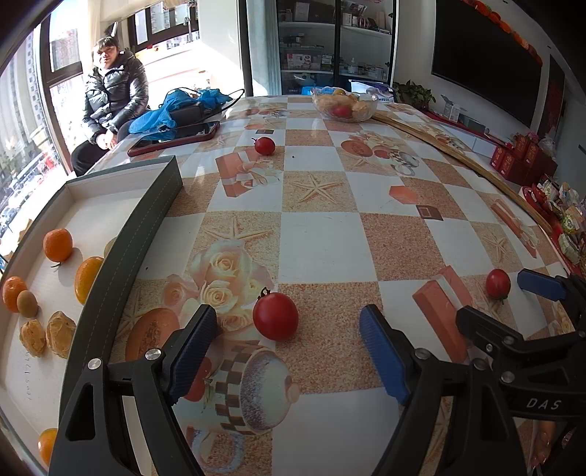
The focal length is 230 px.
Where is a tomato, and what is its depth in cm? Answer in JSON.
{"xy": [275, 316], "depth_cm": 10.2}
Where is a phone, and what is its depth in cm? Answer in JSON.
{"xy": [176, 137], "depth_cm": 29.4}
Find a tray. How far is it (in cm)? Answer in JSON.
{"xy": [147, 234], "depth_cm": 15.1}
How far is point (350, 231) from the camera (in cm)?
16.2
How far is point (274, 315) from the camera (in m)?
0.10
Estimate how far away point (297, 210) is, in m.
0.18
